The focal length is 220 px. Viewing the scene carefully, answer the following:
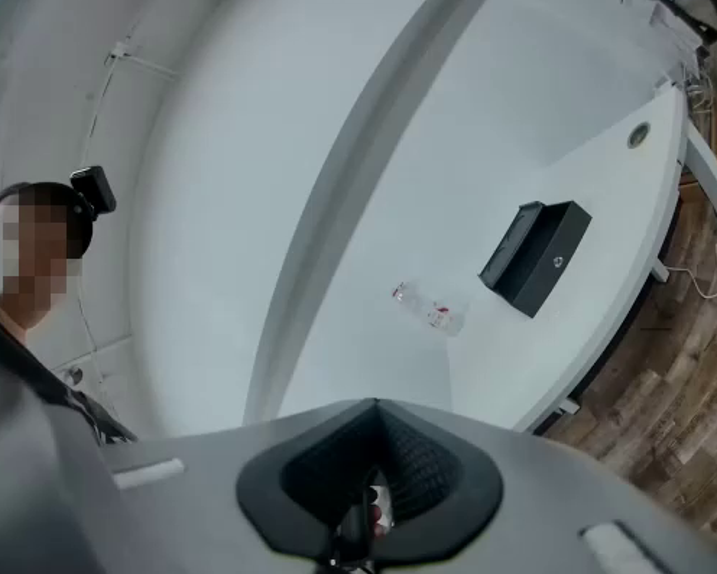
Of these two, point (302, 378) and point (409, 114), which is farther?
point (302, 378)

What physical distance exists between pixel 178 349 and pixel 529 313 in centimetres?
181.0

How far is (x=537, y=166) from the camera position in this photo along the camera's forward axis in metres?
0.60

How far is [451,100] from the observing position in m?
0.65

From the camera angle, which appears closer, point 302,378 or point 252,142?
point 252,142

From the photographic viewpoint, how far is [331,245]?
90.8cm

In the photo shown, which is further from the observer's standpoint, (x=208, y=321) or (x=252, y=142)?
(x=208, y=321)

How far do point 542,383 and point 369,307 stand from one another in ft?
2.29

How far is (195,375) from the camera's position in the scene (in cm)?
120.7

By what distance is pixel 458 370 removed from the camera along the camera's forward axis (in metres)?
0.57

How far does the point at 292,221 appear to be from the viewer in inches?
30.76

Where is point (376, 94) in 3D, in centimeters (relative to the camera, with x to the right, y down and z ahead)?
(5.5, -74.6, 69.1)

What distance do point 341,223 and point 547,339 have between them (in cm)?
78.7

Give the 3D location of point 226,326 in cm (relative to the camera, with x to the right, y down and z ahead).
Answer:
(-65.9, 18.8, 99.8)

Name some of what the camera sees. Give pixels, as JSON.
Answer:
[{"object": "box", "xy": [535, 258]}]

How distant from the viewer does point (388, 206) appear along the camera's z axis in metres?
0.81

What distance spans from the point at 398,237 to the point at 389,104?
550 millimetres

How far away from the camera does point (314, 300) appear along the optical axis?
984mm
